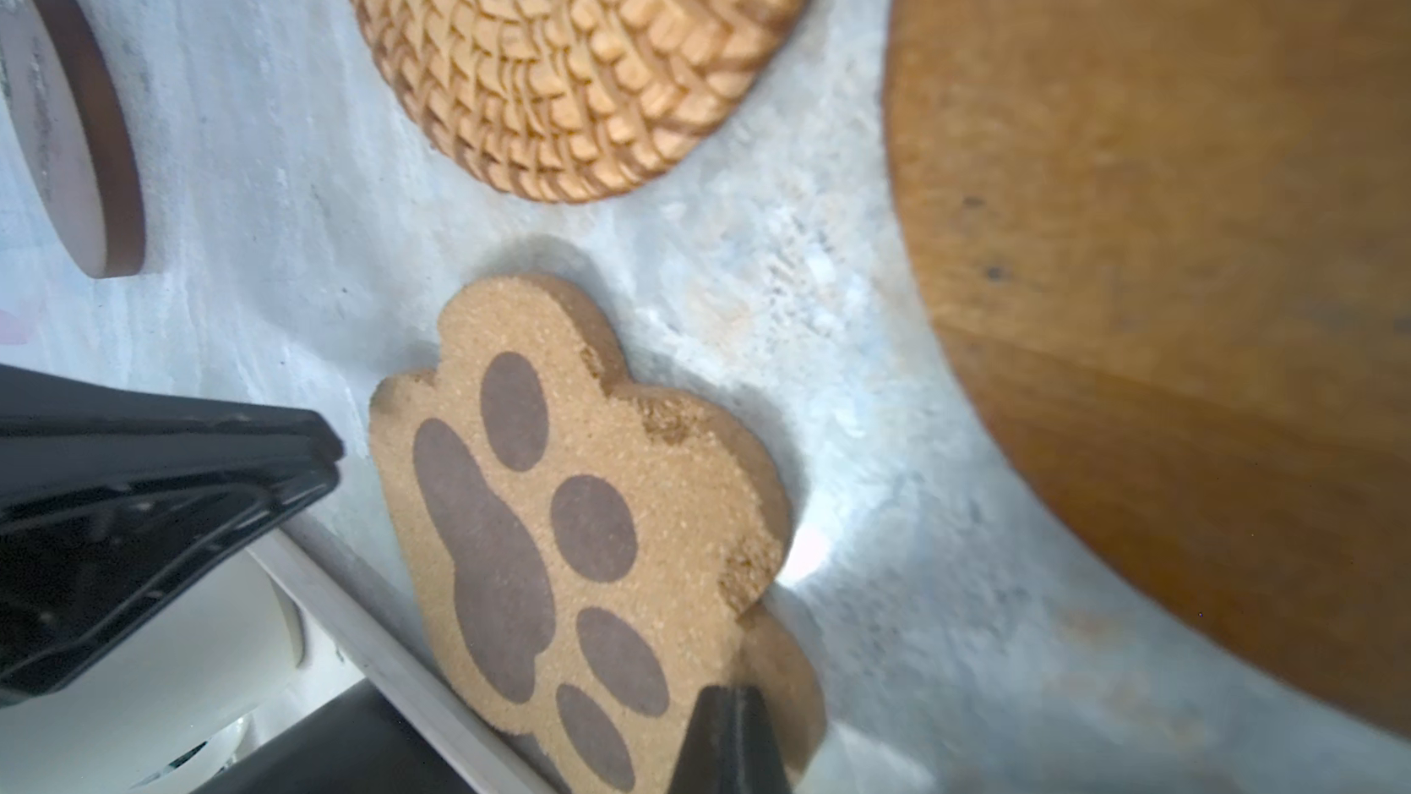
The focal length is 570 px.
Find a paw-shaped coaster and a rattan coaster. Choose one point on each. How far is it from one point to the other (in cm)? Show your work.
Paw-shaped coaster: pixel (588, 505), depth ≈ 10.5 cm
Rattan coaster: pixel (577, 22), depth ≈ 8.2 cm
Difference in the image plane ≈ 6.9 cm
Depth difference = 10.5 - 8.2 = 2.3 cm
Distance = √(difference in the image plane² + depth difference²) = √(6.9² + 2.3²) = 7.3 cm
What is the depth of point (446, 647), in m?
0.15
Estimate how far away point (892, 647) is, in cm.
8.5
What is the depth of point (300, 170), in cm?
14.4
